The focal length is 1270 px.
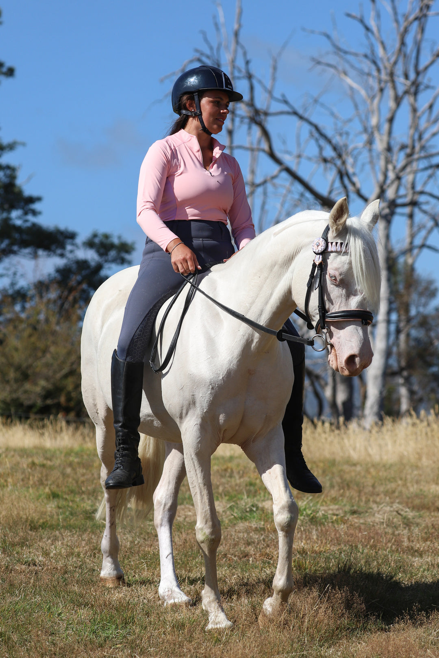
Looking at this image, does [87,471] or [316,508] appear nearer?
[316,508]

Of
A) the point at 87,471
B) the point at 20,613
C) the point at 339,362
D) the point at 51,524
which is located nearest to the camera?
the point at 339,362

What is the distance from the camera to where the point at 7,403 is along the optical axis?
98.5ft

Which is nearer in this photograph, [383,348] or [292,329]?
[292,329]

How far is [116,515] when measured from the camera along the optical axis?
10.1 meters

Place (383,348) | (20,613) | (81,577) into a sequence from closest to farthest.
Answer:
(20,613) < (81,577) < (383,348)

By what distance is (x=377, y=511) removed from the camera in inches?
540

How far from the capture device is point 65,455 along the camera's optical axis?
2059 centimetres

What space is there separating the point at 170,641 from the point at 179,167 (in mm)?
3143

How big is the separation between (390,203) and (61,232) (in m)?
25.8

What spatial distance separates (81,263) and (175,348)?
51.6 meters

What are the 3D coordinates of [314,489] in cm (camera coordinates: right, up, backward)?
(64, -108, -852)

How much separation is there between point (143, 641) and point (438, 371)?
60817 mm

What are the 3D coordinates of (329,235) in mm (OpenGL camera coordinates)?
(564, 478, -6500)

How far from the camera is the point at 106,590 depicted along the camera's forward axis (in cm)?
886

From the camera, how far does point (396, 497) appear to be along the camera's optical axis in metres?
15.0

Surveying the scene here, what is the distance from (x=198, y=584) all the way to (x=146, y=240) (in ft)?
8.19

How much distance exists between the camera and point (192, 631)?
7187 millimetres

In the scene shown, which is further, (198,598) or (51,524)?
(51,524)

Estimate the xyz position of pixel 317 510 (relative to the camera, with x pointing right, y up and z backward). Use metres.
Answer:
(1.04, -1.92, -13.48)

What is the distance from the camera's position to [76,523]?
40.1 ft

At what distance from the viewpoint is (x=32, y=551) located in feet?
33.9

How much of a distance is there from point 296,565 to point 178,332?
107 inches
